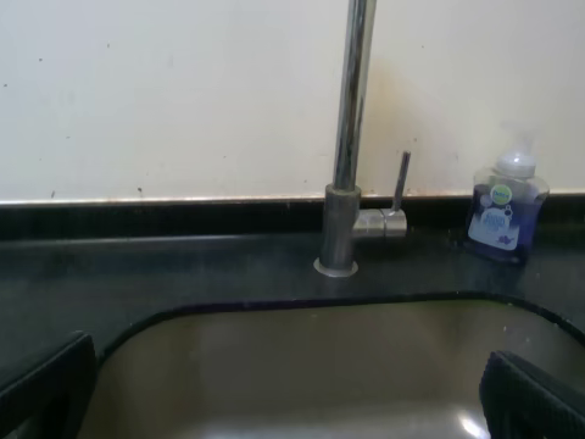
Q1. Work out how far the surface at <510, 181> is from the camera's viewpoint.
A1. 45.9 cm

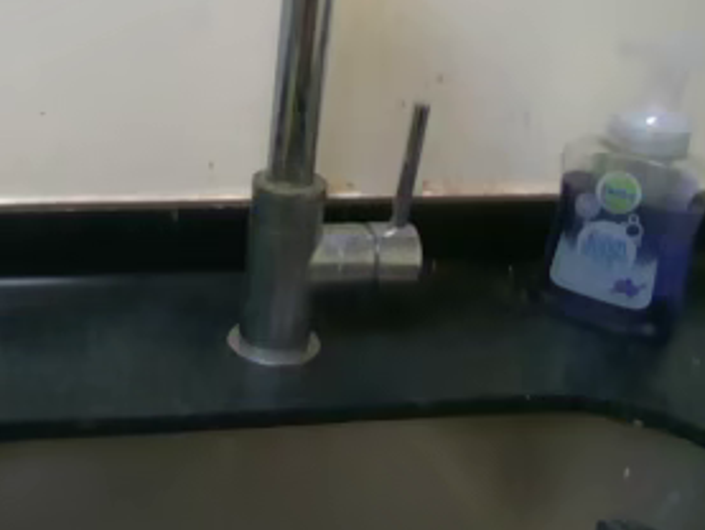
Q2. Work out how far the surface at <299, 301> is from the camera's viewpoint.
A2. 42.0 cm

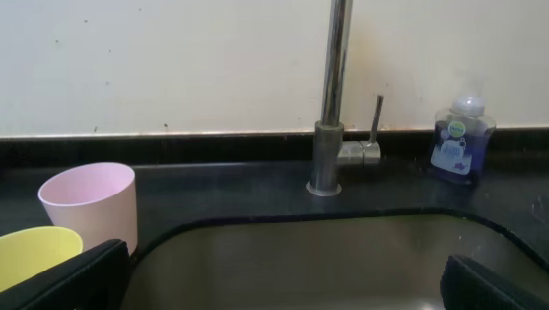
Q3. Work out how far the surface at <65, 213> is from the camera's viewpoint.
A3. 27.5 cm

